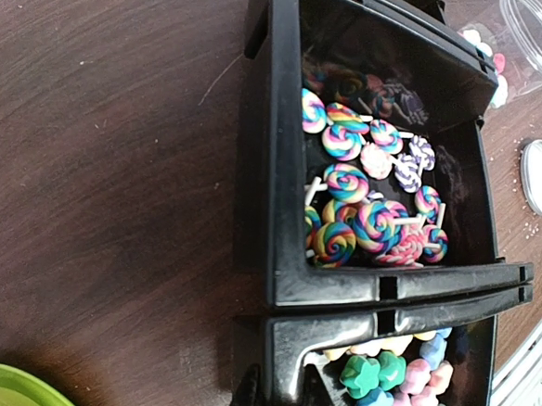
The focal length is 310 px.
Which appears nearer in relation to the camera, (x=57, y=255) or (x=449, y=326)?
(x=449, y=326)

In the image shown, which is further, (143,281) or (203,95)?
(203,95)

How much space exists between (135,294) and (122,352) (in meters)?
0.042

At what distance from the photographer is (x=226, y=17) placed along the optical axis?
211 mm

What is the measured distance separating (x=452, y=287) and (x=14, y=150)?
26.6 centimetres

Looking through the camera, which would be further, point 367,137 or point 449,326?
point 367,137

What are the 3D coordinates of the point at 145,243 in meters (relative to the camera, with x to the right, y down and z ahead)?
(-0.078, 0.025, 0.183)

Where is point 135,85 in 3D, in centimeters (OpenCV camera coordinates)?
(-9.3, -8.1, 19.2)

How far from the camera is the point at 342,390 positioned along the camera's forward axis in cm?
14.2

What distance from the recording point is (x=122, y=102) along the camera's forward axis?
18.9cm

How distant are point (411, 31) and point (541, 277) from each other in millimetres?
316

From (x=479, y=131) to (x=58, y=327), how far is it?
1.022 ft

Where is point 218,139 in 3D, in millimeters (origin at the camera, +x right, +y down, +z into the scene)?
(-34, -41, 199)

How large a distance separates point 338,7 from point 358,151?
0.287ft

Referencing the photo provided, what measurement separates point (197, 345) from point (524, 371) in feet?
1.158

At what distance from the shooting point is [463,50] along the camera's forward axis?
13.2cm

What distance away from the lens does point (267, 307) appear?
0.224 ft

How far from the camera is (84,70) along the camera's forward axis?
0.186m

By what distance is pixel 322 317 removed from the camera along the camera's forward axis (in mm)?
72

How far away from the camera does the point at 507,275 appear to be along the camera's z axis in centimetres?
10.4

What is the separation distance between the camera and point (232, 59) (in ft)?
0.680
